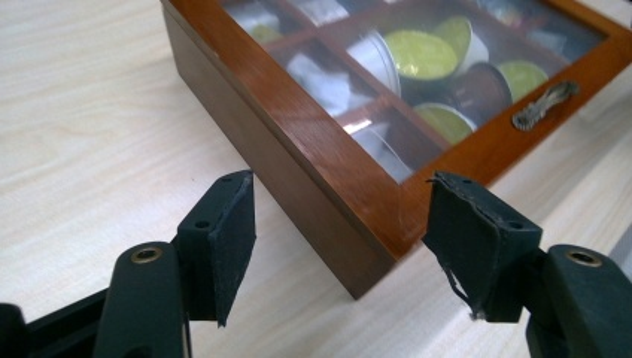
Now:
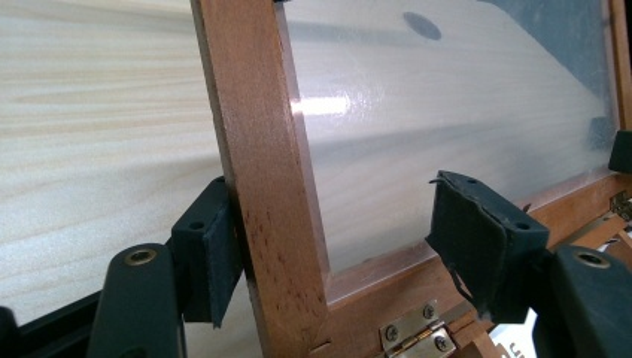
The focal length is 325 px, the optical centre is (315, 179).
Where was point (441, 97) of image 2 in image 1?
out of view
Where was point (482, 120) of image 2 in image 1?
out of view
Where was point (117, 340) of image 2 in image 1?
on the gripper
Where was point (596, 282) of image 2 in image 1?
on the gripper
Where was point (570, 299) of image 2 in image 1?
on the gripper
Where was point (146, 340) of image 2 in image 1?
on the gripper
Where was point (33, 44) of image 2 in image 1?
out of view
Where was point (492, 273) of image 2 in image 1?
on the gripper
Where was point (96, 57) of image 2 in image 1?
out of view
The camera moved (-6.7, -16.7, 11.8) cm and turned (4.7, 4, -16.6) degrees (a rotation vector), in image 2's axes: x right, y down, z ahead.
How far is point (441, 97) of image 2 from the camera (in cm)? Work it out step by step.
Match in image 1: out of view, so can't triangulate
Depth ≈ 28.5 cm
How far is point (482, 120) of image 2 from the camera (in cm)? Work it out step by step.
Match in image 1: out of view, so can't triangulate
Depth ≈ 28.9 cm
